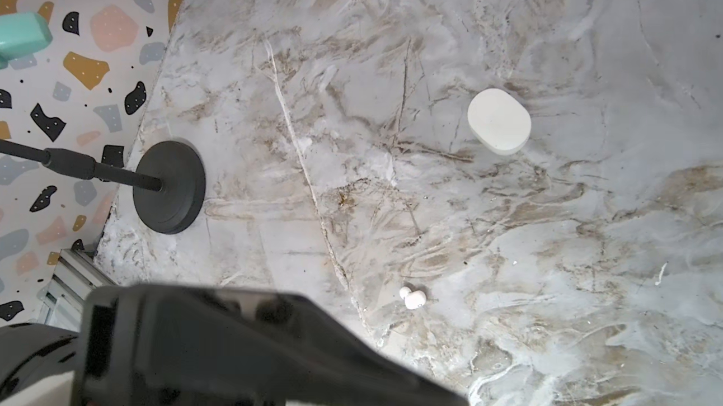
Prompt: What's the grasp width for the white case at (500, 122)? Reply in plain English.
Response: The real-world width of the white case at (500, 122) is close to 5.9 centimeters.

